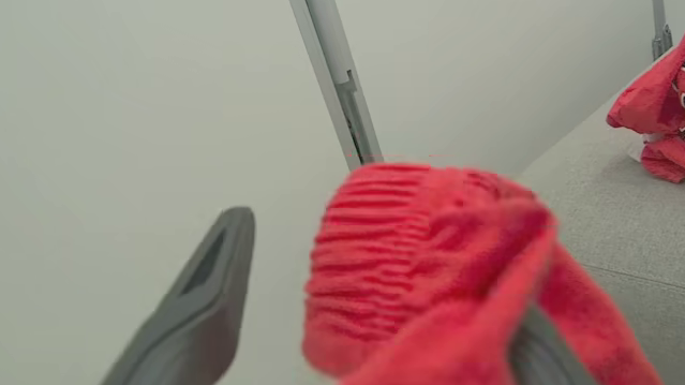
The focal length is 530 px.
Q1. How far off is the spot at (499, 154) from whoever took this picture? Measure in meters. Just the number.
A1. 1.056

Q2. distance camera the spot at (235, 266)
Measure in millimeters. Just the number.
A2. 92

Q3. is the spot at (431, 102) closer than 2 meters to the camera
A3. Yes

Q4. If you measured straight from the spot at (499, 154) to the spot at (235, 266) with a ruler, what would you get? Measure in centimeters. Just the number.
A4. 102.6

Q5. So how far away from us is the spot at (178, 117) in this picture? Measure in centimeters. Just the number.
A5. 63.2

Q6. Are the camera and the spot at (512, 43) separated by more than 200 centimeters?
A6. No

